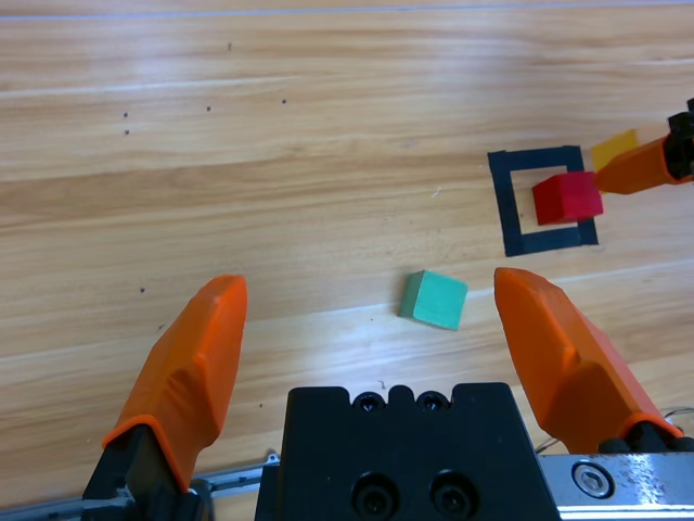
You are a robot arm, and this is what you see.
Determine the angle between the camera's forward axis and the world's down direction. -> Approximately 12°.
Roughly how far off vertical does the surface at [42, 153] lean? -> Approximately 90°.
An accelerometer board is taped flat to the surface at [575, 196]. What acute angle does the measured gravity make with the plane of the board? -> Approximately 83°.
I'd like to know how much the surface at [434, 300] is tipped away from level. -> Approximately 1°.
